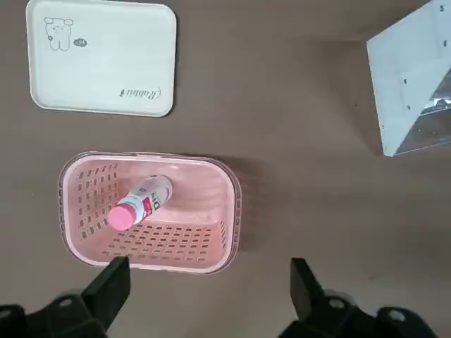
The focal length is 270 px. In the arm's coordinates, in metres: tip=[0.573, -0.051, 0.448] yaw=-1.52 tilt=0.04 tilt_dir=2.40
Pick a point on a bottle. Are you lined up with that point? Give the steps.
Bottle: at (141, 203)
Where the gripper would land: (229, 178)
Offset right in the image ≈ -0.144 m
Offset up in the image ≈ -0.045 m
Image right, in the arm's axes = (cos(yaw), sin(yaw)) = (cos(-1.52), sin(-1.52)) = (0.051, -0.999)
Image up, in the arm's axes = (-sin(yaw), cos(yaw)) = (0.999, 0.051)
Move = offset right × image right + offset up × image up = -0.144 × (0.051, -0.999) + (-0.045) × (0.999, 0.051) = (-0.052, 0.142) m
Goal = tip + move = (0.573, -0.051) + (-0.052, 0.142) = (0.521, 0.091) m
Length of the move = √((-0.052)² + 0.142²) = 0.151 m
Lined up (within 0.02 m)? 0.151 ≥ 0.02, so no
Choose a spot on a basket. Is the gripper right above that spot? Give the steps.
Basket: at (151, 264)
Where the gripper would land: (229, 178)
Offset right in the image ≈ -0.135 m
Offset up in the image ≈ -0.154 m
Image right, in the arm's axes = (cos(yaw), sin(yaw)) = (cos(-1.52), sin(-1.52)) = (0.051, -0.999)
Image up, in the arm's axes = (-sin(yaw), cos(yaw)) = (0.999, 0.051)
Move = offset right × image right + offset up × image up = -0.135 × (0.051, -0.999) + (-0.154) × (0.999, 0.051) = (-0.161, 0.127) m
Goal = tip + move = (0.573, -0.051) + (-0.161, 0.127) = (0.412, 0.076) m
Length of the move = √((-0.161)² + 0.127²) = 0.205 m
Lined up (within 0.02 m)? 0.205 ≥ 0.02, so no
